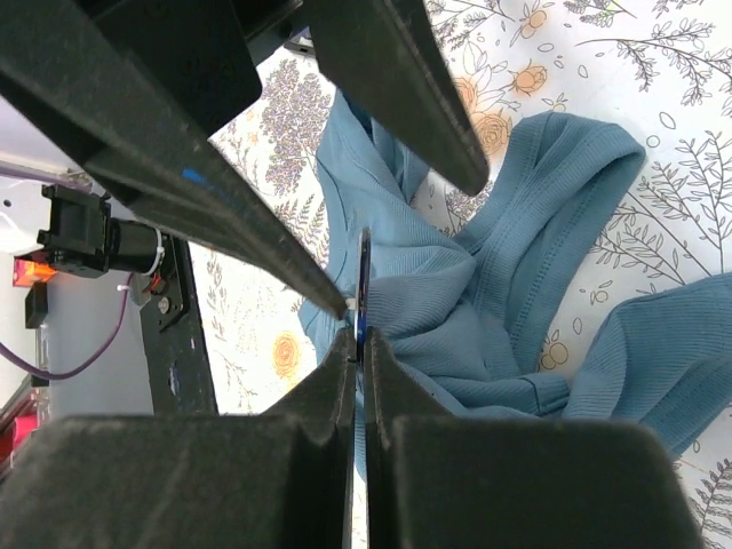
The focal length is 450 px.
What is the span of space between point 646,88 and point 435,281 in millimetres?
149

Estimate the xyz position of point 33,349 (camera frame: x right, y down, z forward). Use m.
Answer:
(-0.680, 0.143, 0.908)

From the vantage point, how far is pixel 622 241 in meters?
0.230

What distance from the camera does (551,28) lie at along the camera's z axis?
26.8cm

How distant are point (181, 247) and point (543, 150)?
0.425 metres

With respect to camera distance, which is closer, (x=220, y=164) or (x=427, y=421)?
(x=427, y=421)

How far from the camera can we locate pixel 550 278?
0.807ft

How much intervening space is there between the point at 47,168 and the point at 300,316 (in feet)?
2.256

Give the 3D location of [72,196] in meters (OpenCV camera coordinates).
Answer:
(-0.303, -0.086, 0.458)

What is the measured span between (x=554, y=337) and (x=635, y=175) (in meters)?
0.094

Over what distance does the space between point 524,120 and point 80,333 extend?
29.83 inches

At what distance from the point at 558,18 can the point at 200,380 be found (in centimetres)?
44.2

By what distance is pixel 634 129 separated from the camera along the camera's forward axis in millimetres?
232

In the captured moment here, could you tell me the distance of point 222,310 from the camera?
459 millimetres

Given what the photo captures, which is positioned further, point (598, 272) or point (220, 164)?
point (598, 272)

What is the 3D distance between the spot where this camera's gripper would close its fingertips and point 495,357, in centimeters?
11.4

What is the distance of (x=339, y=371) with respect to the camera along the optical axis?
0.335 ft

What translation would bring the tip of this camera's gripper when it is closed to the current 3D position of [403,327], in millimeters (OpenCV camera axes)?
(19, 4, 64)

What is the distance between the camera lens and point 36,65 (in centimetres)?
8.0

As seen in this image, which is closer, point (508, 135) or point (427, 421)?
point (427, 421)

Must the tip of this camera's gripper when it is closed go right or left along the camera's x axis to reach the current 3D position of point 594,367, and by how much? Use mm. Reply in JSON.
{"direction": "right", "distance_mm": 101}

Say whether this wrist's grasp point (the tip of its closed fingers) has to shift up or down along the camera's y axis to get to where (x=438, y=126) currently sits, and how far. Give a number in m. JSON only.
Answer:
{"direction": "up", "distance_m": 0.061}

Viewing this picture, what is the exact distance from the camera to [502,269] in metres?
0.258

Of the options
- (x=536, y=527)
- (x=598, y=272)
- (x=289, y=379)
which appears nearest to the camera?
(x=536, y=527)

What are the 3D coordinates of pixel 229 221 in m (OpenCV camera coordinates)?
(-0.031, -0.013, 0.102)

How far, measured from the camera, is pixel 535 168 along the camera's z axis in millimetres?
247

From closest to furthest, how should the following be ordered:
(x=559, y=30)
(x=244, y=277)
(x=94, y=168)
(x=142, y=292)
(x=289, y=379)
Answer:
(x=94, y=168), (x=559, y=30), (x=289, y=379), (x=244, y=277), (x=142, y=292)
